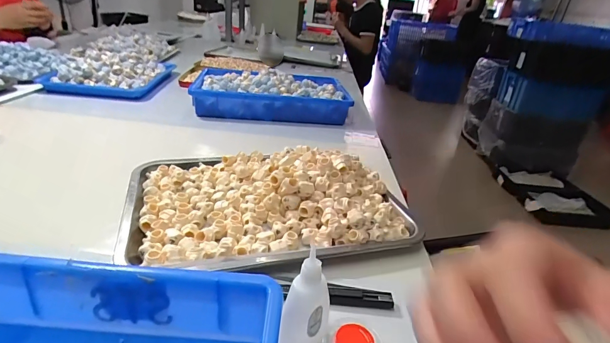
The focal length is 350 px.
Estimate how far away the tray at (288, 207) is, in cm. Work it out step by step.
Opposite edges: (114, 250), (415, 220)
Real span ~ 40.5 cm
Apparent span = sqrt((415 - 114)**2 + (250 - 220)**2) = 302 px
Depth = focal length * real span / apparent span = 350 * 40.5 / 302 = 46.9 cm
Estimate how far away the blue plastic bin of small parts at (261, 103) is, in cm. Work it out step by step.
Opposite edges: (188, 92), (354, 102)
Real span ~ 41.7 cm
Apparent span = sqrt((354 - 188)**2 + (102 - 92)**2) = 166 px
Depth = focal length * real span / apparent span = 350 * 41.7 / 166 = 87.9 cm
